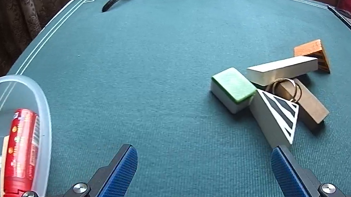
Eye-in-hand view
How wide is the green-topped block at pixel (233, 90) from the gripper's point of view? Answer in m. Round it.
0.04
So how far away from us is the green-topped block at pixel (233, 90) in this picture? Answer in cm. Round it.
18
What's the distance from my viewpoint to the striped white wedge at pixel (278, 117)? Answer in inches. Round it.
6
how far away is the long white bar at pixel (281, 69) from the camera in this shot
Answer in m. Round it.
0.20
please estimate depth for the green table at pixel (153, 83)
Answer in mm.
210
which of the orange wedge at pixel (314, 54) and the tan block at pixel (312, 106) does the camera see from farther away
orange wedge
